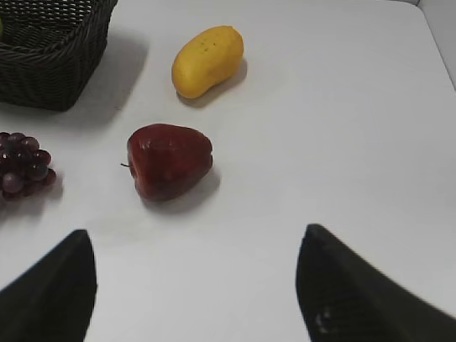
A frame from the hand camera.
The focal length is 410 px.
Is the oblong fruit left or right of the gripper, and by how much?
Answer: Right 0.018 m.
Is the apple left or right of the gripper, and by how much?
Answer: Left 0.023 m.
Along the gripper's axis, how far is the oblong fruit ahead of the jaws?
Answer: 0.412 m.
